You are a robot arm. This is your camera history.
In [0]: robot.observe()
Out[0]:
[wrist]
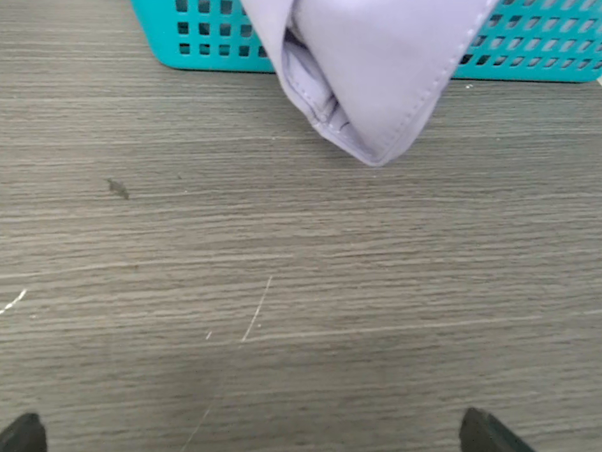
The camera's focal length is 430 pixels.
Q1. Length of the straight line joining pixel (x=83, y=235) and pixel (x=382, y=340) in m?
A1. About 0.13 m, straight-line.

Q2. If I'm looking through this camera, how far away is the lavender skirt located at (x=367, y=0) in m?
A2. 0.13 m, roughly.

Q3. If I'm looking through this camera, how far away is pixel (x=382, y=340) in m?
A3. Estimated at 0.17 m.

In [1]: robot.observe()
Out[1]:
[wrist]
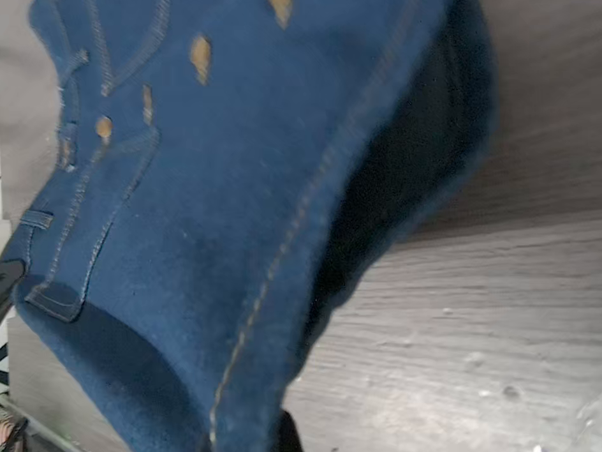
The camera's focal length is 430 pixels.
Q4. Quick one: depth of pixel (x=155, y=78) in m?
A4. I'd say 0.26 m.

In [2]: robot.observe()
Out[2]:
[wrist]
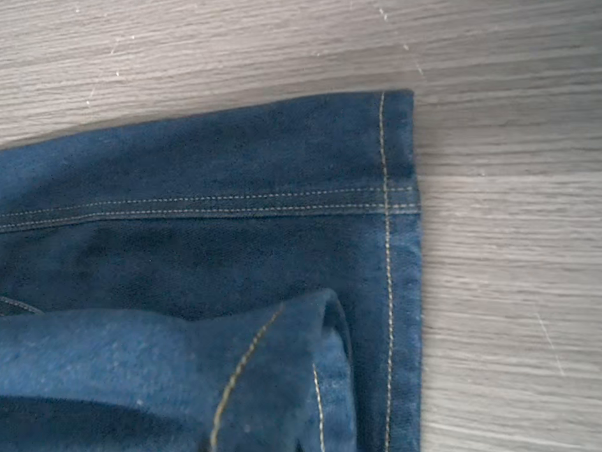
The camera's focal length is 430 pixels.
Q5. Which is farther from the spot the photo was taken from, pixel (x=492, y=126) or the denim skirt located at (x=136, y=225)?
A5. That would be the denim skirt located at (x=136, y=225).

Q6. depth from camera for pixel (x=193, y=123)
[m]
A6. Roughly 0.22 m from the viewpoint.

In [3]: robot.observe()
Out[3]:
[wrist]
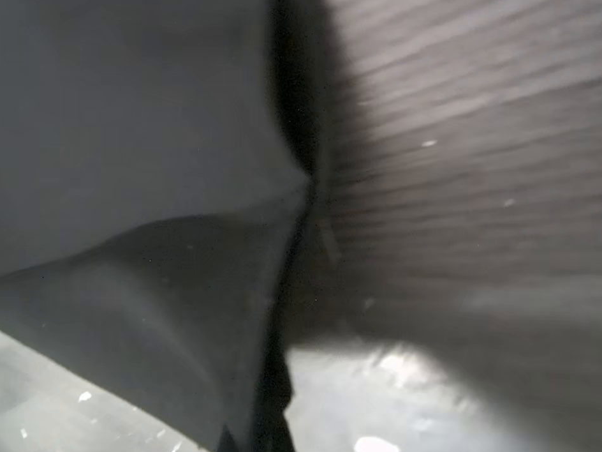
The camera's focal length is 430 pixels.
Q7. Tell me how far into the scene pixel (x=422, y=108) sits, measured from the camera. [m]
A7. Depth: 0.09 m.

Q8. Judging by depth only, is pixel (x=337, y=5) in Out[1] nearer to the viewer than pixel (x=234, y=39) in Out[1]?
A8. Yes.

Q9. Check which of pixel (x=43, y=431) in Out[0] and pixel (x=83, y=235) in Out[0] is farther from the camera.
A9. Pixel (x=83, y=235) in Out[0], I'd say.

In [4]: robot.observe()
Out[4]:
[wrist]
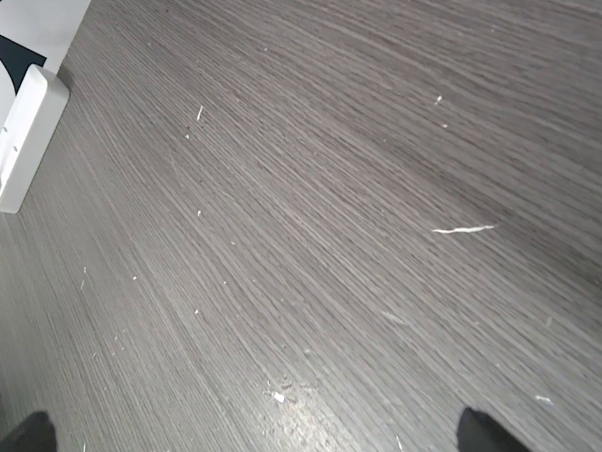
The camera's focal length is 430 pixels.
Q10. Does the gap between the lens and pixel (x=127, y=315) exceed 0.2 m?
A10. Yes.

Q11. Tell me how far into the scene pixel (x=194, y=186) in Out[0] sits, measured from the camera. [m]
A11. It's about 0.20 m away.

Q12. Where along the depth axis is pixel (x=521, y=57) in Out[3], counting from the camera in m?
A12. It's about 0.08 m away.

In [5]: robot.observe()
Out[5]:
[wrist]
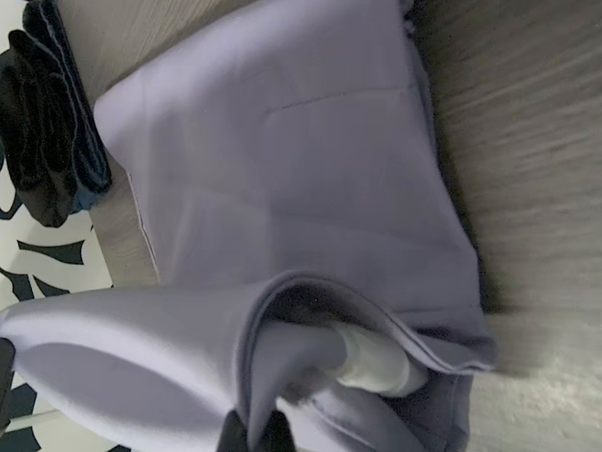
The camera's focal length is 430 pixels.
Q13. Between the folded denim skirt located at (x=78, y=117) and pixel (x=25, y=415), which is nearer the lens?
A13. The nearer one is the folded denim skirt located at (x=78, y=117).

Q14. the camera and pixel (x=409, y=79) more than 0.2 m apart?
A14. No.

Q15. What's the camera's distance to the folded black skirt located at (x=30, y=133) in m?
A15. Roughly 0.51 m.

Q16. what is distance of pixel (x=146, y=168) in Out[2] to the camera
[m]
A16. 0.22 m, roughly.

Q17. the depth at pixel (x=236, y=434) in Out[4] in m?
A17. Roughly 0.23 m.

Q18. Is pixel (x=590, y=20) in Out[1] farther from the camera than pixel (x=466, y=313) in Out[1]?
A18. No.

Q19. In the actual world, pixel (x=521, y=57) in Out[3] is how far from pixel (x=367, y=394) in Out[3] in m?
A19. That's roughly 0.08 m.

